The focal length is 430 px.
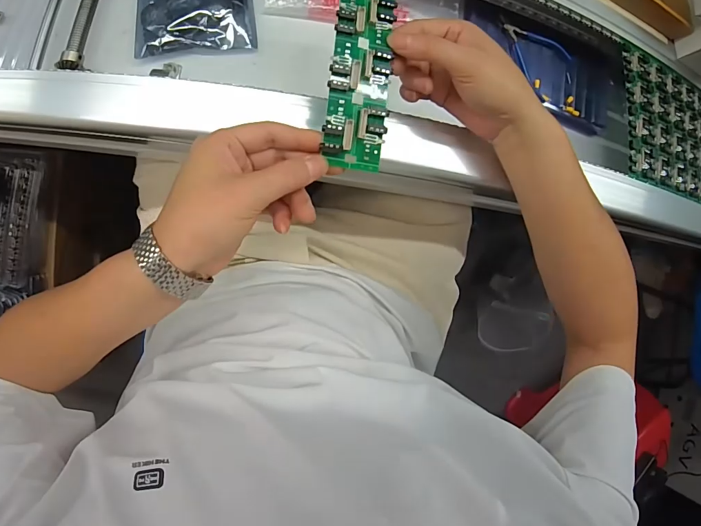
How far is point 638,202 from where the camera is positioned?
0.42 metres

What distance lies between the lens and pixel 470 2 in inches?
17.13

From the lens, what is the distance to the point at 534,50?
0.46 m

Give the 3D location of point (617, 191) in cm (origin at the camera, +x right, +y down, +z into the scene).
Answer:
(30.4, -6.9, 40.4)

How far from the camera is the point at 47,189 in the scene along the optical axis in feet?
1.76

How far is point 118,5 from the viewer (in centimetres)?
36.1

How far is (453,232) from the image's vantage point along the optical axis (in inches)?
22.74

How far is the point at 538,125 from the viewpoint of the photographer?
0.958 feet

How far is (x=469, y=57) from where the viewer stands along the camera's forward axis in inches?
10.56

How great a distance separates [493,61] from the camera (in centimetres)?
27.1

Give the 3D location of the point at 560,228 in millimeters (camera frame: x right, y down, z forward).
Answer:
(176, -24, 322)
